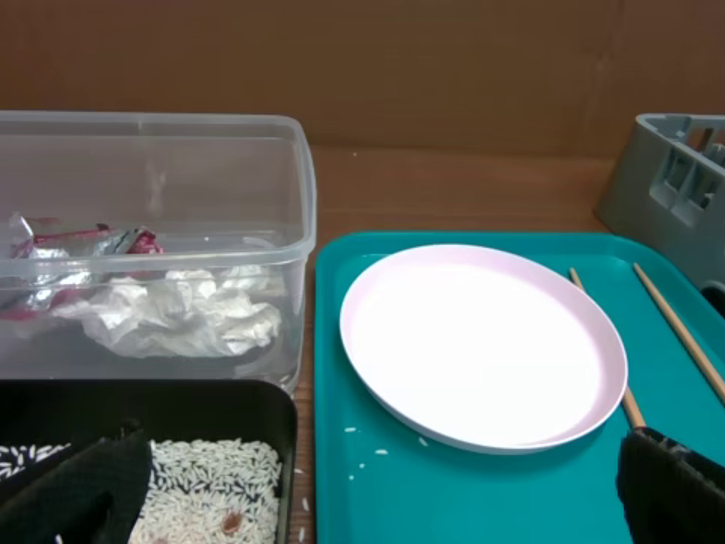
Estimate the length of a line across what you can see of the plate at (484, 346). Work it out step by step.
Physical size: about 18.2 cm
Edges: (340, 314), (624, 385)
Size in pixels = sqrt((624 - 340)^2 + (385 - 314)^2) = 293 px
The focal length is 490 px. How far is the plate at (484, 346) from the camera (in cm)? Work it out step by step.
Depth = focal length * physical size / size in pixels = 490 * 18.2 / 293 = 30.4 cm
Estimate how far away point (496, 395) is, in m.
0.301
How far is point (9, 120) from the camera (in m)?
0.334
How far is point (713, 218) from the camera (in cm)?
37.9
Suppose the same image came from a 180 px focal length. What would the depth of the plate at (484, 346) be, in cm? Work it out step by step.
Depth = focal length * physical size / size in pixels = 180 * 18.2 / 293 = 11.2 cm
